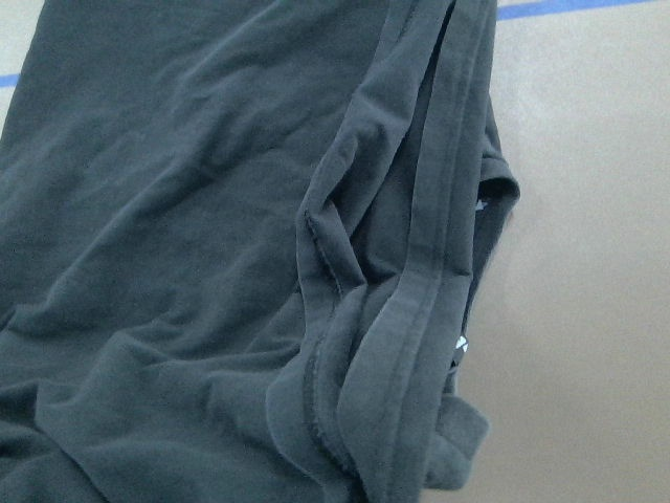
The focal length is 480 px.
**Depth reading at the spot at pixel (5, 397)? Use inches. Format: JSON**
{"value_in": 10.7}

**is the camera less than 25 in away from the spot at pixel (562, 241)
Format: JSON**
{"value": true}

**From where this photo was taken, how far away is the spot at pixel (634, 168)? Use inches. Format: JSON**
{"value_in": 10.8}

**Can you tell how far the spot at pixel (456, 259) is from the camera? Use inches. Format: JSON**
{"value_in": 10.0}

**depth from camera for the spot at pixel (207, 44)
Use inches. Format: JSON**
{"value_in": 12.9}

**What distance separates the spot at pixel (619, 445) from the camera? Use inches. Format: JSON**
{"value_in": 9.6}

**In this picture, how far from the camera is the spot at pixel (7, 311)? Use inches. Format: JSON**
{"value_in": 11.6}

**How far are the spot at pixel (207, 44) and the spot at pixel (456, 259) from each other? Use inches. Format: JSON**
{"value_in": 8.7}

